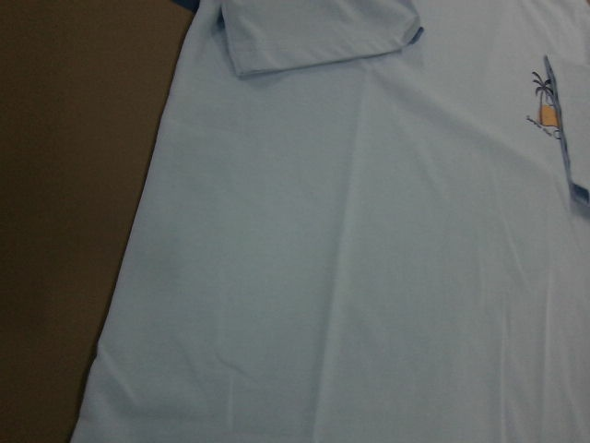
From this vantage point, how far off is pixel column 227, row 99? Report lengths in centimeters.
28.3 centimeters from the camera.
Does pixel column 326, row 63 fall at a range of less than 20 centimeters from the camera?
No.
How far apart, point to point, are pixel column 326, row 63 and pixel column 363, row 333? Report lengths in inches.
I'd say 8.0 inches.
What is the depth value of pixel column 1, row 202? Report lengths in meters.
Somewhere near 0.216 meters.
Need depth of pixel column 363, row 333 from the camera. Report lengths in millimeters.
Maybe 303 millimeters.
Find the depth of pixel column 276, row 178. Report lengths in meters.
That's 0.290 meters.
